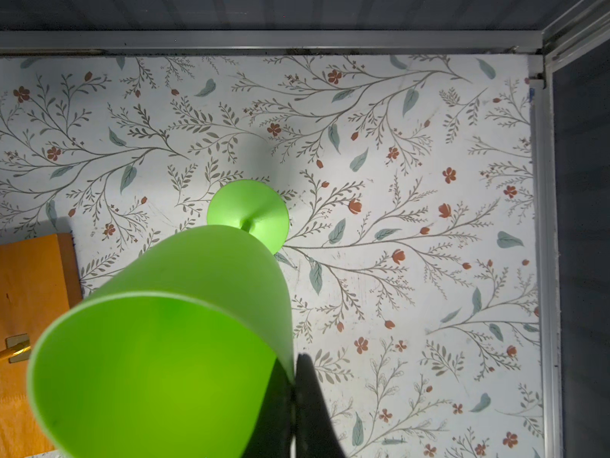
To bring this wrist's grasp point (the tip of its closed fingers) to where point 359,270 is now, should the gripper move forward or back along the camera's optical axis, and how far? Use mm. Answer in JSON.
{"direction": "forward", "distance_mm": 208}

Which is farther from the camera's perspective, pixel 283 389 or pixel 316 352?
pixel 316 352

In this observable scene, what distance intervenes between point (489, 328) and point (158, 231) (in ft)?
1.310

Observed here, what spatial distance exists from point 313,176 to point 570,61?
0.366 metres

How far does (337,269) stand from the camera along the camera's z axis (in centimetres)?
30.2

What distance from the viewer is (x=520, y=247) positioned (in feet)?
1.026

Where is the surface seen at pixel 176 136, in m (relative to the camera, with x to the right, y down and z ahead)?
(-0.152, -0.102, 0.294)

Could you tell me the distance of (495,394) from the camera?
12.17 inches

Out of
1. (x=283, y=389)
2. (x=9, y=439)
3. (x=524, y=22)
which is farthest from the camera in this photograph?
(x=524, y=22)

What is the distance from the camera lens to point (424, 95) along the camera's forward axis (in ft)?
1.016

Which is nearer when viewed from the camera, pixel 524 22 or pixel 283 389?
pixel 283 389

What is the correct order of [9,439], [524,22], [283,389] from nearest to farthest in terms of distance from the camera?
[283,389]
[9,439]
[524,22]

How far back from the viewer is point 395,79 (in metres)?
0.308

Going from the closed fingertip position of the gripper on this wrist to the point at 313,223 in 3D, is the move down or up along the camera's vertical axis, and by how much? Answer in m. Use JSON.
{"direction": "up", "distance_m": 0.055}

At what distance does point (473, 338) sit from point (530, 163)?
0.673ft

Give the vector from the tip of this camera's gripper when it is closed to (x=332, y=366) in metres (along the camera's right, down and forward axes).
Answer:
(0.036, 0.100, 0.206)

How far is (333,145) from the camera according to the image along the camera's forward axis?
30.4 cm

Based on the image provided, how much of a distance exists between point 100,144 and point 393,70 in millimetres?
357

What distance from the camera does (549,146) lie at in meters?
0.358

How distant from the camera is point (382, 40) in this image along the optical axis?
0.317 metres

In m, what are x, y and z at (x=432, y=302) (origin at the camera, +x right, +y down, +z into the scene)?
(0.148, 0.080, 0.307)

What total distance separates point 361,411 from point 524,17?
1.587 ft

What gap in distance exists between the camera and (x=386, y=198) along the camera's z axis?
30.6cm

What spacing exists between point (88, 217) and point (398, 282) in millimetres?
368

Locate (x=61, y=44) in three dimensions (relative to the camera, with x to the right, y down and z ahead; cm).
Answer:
(-29.6, -21.0, 29.4)

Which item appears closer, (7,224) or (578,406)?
(7,224)

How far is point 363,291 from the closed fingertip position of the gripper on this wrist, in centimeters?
22.2
